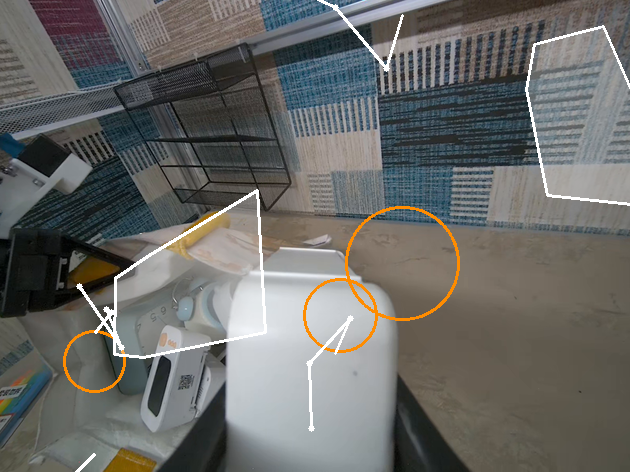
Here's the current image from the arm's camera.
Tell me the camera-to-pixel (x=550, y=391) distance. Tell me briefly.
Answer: Somewhere near 30.2 centimetres.
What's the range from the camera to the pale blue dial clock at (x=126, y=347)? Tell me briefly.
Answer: The depth is 32.7 centimetres.
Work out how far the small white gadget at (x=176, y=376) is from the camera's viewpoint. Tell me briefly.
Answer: The depth is 29.7 centimetres.
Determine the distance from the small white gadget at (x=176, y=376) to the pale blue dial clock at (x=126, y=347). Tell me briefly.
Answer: approx 8.5 centimetres
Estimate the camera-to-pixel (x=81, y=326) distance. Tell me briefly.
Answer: Somewhere near 29.6 centimetres.
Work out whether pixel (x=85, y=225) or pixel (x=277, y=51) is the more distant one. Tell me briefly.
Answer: Pixel (x=85, y=225), I'd say.
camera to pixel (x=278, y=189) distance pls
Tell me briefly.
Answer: I'd say 74.6 centimetres.
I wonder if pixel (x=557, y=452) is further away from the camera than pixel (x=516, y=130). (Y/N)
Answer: N
